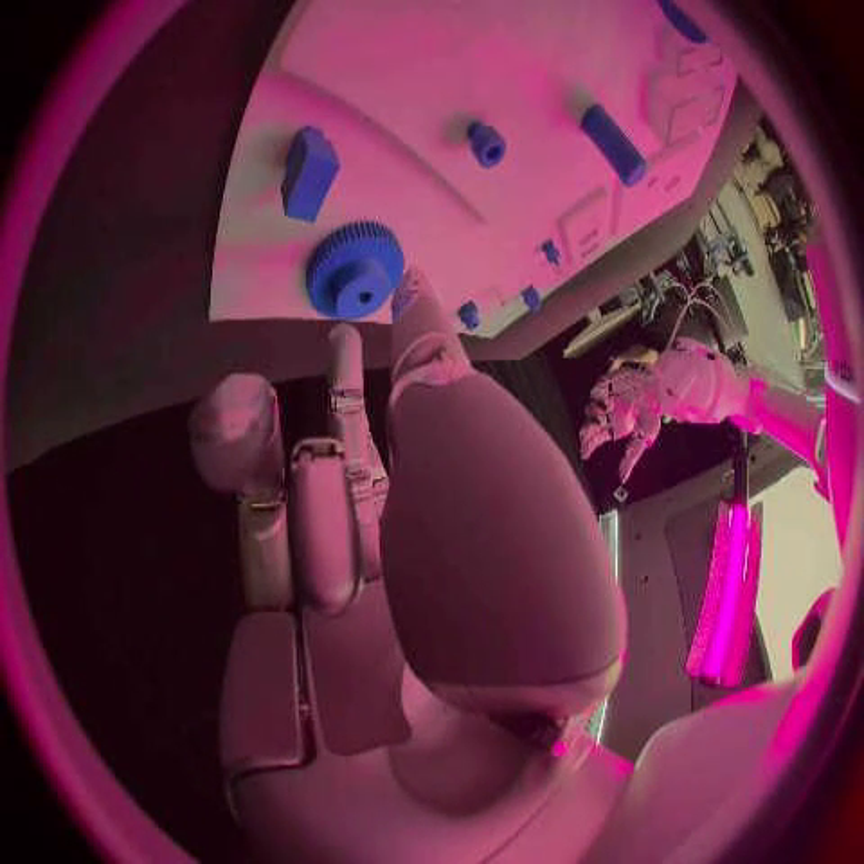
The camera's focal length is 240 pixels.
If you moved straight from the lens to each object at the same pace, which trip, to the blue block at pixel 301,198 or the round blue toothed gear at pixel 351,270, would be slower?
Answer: The round blue toothed gear
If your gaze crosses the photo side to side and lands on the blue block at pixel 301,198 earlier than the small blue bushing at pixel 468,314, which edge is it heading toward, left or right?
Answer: Right
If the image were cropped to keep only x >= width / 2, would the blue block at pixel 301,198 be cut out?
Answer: Yes
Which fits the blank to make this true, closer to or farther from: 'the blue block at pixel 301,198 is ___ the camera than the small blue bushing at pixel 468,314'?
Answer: Closer to
